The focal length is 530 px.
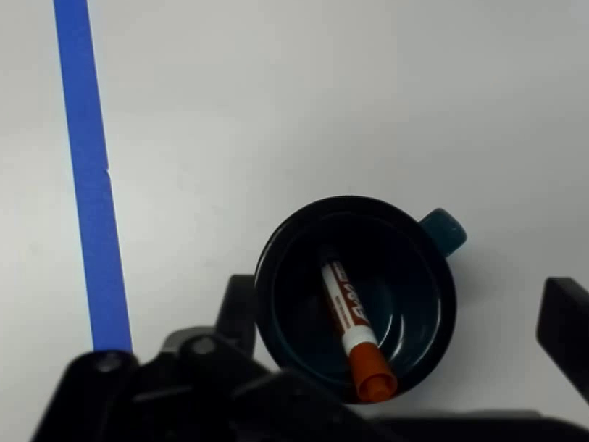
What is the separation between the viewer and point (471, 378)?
1.147 ft

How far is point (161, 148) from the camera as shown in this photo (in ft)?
1.22

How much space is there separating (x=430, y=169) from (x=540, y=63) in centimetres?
12.8

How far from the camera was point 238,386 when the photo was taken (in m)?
0.10

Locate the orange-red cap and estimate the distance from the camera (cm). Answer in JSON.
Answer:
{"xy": [370, 368], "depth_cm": 24.2}

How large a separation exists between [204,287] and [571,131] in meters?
0.29

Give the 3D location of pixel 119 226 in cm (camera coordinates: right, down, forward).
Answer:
(-11.7, 0.4, 35.5)

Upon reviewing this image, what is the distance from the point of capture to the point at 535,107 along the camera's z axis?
15.92 inches

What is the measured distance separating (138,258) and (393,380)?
0.629ft

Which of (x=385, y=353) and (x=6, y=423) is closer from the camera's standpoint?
(x=385, y=353)

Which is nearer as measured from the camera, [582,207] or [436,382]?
[436,382]

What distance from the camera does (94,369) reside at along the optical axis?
10.4 centimetres

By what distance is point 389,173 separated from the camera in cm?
38.1

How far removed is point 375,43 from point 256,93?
10.0 cm

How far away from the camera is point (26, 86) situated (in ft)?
1.23

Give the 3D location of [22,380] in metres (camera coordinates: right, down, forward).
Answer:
(-0.169, 0.099, 0.327)

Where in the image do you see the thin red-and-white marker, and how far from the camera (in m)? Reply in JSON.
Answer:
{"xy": [352, 319], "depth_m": 0.277}

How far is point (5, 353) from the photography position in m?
0.33
